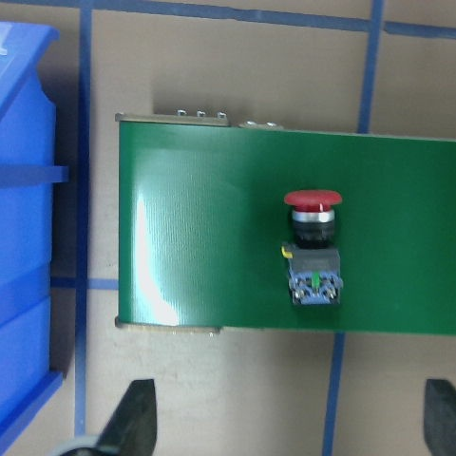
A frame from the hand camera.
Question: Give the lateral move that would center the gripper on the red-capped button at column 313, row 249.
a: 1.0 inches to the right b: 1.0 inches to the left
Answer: a: 1.0 inches to the right

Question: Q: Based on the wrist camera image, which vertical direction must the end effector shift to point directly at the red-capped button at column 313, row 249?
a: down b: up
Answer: b: up

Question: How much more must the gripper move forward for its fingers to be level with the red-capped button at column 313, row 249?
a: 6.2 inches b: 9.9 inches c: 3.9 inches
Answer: a: 6.2 inches

